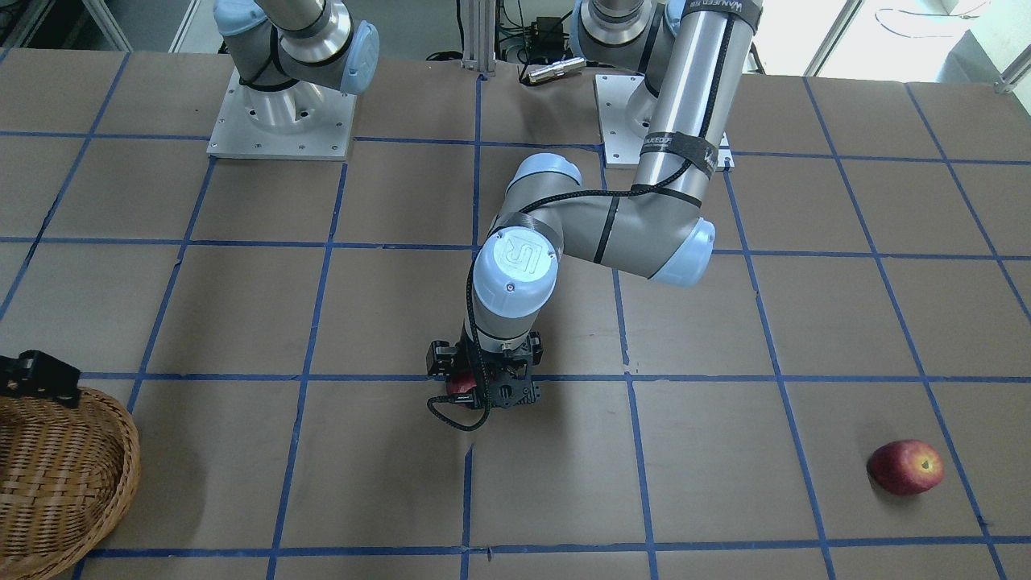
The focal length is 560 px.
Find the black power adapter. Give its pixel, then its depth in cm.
(547, 32), 222.3 cm
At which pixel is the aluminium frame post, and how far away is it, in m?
(478, 15), 1.085 m
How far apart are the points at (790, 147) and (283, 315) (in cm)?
100.7
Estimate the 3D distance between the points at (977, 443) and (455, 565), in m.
0.782
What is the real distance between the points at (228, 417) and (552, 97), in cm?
83.6
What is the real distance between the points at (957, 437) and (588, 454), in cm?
55.9
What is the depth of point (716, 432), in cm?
82.9
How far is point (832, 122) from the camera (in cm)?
116.1
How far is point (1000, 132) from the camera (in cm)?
116.4
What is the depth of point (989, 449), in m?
0.834
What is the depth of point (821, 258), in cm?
99.2
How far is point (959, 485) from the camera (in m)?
0.805
